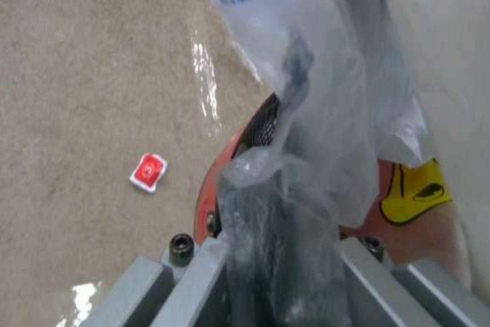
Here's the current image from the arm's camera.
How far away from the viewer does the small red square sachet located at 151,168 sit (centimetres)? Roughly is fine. Approx. 47 cm.
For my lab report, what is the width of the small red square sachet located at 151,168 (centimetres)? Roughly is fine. Approx. 4 cm.
